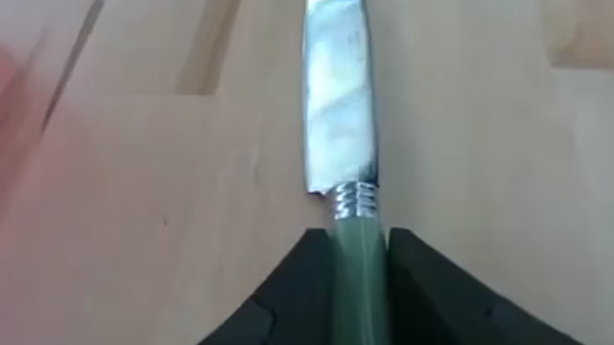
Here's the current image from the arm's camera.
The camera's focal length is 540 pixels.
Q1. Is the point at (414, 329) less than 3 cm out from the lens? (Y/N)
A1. N

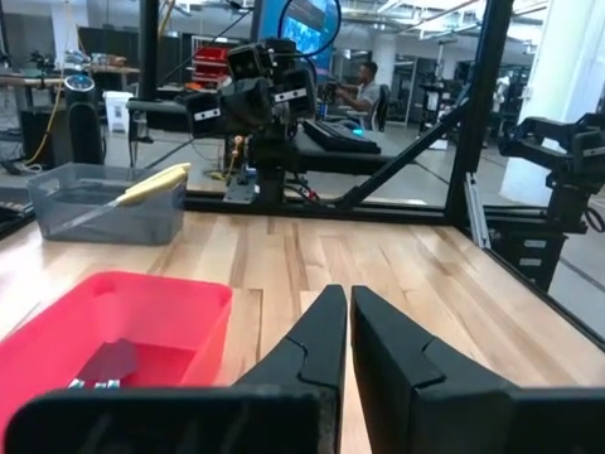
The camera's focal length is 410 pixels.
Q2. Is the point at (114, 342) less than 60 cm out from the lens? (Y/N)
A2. Y

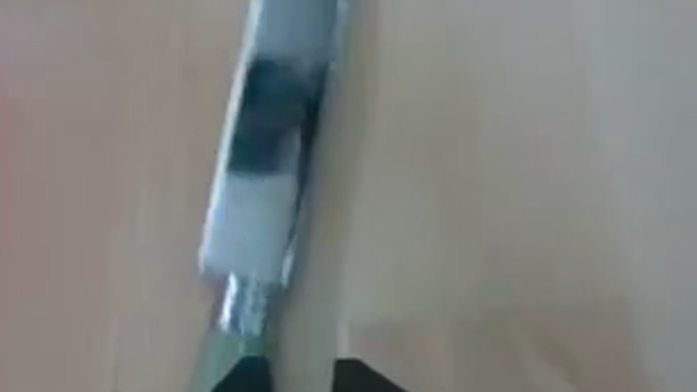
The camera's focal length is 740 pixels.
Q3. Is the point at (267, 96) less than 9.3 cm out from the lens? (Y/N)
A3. N

